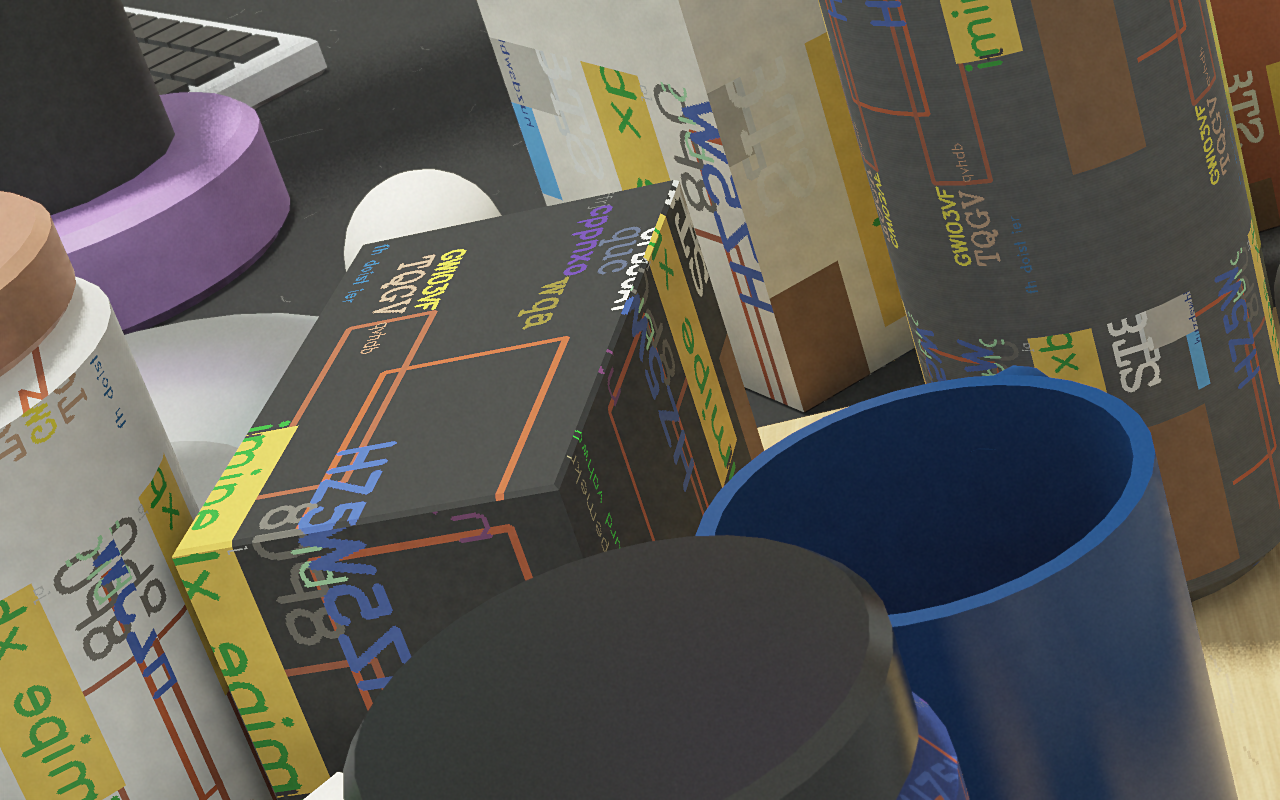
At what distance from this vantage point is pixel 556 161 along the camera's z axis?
623 mm

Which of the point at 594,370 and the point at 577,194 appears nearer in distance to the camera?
the point at 594,370

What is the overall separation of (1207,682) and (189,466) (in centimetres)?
32.7

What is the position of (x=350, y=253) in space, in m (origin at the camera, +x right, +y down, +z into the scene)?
(-0.074, -0.037, 0.660)

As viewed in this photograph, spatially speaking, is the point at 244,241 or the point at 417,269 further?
the point at 244,241

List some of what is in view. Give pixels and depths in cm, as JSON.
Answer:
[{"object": "box", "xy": [460, 452], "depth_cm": 43.7}]

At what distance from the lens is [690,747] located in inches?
10.28

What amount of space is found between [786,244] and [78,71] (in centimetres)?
26.7

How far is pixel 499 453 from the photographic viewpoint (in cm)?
43.2

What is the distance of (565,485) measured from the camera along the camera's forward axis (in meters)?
0.42

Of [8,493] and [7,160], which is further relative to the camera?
[7,160]

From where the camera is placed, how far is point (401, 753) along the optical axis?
27.6cm

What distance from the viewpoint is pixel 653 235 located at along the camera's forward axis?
496 mm

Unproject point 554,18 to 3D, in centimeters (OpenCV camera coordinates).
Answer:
(-1.9, -8.6, 58.6)

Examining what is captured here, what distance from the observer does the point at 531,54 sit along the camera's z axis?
1.987 ft

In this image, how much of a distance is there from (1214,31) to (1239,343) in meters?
0.10

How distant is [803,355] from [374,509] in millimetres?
166

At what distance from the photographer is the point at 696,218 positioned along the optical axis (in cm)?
57.3
